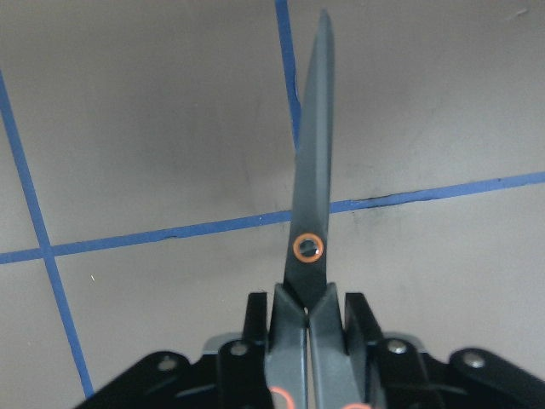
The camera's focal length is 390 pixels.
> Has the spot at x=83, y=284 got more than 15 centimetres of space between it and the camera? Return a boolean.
True
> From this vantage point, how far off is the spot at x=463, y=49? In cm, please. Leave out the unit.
32.6
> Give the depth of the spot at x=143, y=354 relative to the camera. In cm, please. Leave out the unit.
37.0
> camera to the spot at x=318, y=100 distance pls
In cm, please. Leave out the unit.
15.0
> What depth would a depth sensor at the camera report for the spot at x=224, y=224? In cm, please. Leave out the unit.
34.8
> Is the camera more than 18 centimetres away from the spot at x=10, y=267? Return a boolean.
True
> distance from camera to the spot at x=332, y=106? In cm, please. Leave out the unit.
15.4
